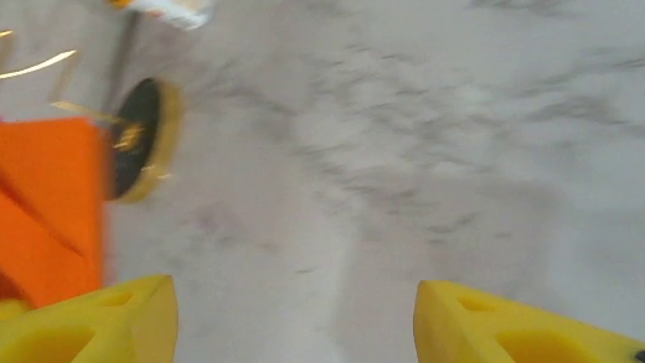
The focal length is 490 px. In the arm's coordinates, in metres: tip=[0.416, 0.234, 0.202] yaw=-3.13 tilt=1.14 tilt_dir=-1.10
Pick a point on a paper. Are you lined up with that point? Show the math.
Paper: at (15, 205)
Going straight down, the gripper lands at: (603, 355)
Offset right in the image ≈ -0.146 m
Offset up in the image ≈ 0.053 m
Image right, in the arm's axes = (cos(yaw), sin(yaw)) = (cos(-3.13), sin(-3.13)) = (-1.000, -0.012)
Image up, in the arm's axes = (-sin(yaw), cos(yaw)) = (0.012, -1.000)
Move = offset right · image right + offset up · image up = -0.146 · (-1.000, -0.012) + 0.053 · (0.012, -1.000) = (0.147, -0.051) m
Goal = tip + move = (0.416, 0.234) + (0.147, -0.051) = (0.563, 0.183) m
Distance to move = √(0.147² + (-0.051)²) = 0.156 m
Lined up (within 0.02 m)? 0.156 ≥ 0.02, so no
